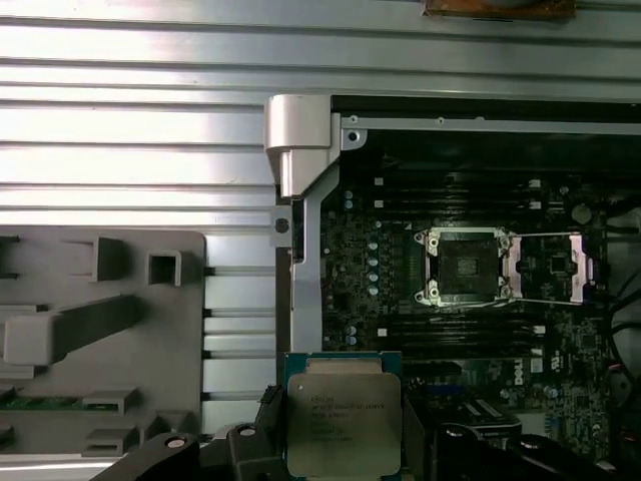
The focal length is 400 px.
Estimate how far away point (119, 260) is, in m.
0.37
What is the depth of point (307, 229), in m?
0.23
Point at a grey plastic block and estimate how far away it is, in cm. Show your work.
Location: (110, 443)
Endpoints: (110, 429), (110, 456)
Size in pixels = 456 - 429 = 27 px
Physical size ≈ 2.2 cm
Distance from the camera = focal length × physical size / size in pixels = 400 × 2.2 / 27 = 32.6 cm
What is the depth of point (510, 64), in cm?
40.3
